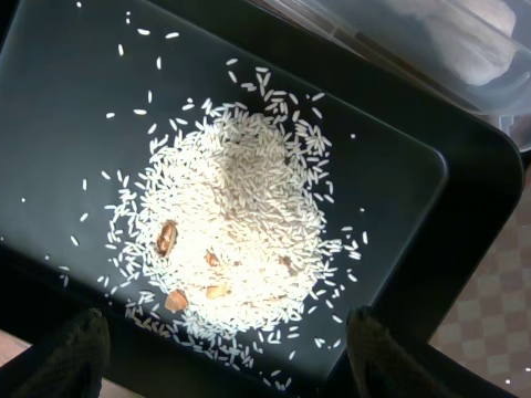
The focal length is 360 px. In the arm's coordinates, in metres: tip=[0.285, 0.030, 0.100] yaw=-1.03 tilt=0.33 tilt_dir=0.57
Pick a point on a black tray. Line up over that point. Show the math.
Black tray: pixel (424, 153)
Where the gripper would land: (223, 236)
Gap right in the picture ≈ 0.109 m
Gap up in the picture ≈ 0.048 m
Picture right, in the arm's axes = (cos(yaw), sin(yaw)) = (cos(-1.03), sin(-1.03)) = (0.515, -0.857)
Picture up, in the arm's axes = (-sin(yaw), cos(yaw)) = (0.857, 0.515)
Move = gap right × picture right + gap up × picture up = 0.109 × (0.515, -0.857) + 0.048 × (0.857, 0.515) = (0.097, -0.069) m
Goal = tip + move = (0.285, 0.030) + (0.097, -0.069) = (0.382, -0.039) m
Distance to move = √(0.097² + (-0.069)²) = 0.119 m
Lined up before the move (within 0.02 m)? 0.119 ≥ 0.02, so no
